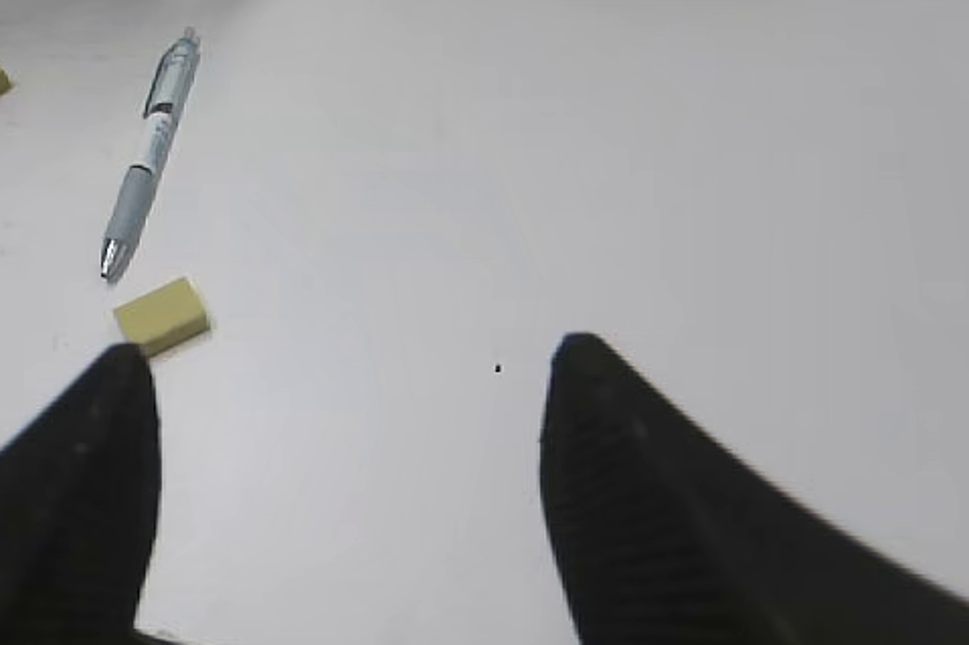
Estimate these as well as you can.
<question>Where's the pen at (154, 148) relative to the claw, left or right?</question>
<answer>left</answer>
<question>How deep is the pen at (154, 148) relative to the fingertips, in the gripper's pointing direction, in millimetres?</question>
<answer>approximately 298 millimetres</answer>
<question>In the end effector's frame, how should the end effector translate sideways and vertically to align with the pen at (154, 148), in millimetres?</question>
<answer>left: 79 millimetres and down: 77 millimetres</answer>
